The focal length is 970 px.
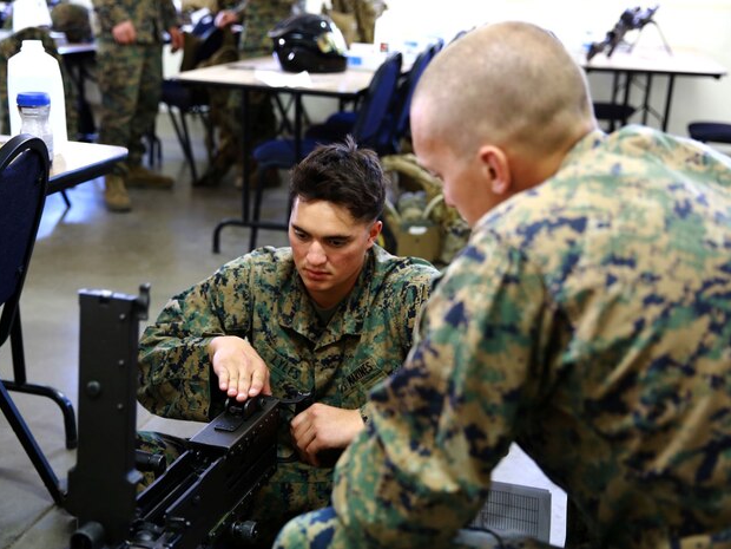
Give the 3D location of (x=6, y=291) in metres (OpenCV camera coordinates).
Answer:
(-0.79, 0.04, 2.13)

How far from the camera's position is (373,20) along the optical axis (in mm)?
6144

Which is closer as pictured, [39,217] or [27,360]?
[39,217]

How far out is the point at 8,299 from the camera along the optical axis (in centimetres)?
219

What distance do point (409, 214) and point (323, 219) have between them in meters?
2.28

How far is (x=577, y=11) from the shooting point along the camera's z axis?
7.31 metres

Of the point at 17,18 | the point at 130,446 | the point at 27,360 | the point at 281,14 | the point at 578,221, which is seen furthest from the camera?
the point at 281,14

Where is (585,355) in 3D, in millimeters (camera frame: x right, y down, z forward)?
(220, 82, 971)

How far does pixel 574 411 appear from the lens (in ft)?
3.38

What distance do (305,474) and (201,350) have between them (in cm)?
35

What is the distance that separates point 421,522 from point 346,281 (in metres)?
0.99

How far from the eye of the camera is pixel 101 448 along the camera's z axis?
1167 mm

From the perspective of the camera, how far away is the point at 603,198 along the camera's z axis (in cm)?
100

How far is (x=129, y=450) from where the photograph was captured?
116 cm

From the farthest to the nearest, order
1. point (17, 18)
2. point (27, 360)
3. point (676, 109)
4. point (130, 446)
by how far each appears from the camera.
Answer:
point (676, 109) → point (17, 18) → point (27, 360) → point (130, 446)

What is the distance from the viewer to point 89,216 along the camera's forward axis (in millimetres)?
5038

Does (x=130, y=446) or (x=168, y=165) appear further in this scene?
(x=168, y=165)

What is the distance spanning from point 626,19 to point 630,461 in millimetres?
5613

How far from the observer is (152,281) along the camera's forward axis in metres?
4.04

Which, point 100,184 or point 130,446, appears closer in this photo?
point 130,446

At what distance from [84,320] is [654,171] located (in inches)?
26.1

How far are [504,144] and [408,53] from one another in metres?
4.58

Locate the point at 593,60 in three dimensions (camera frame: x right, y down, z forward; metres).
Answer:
(1.40, -1.31, 5.93)
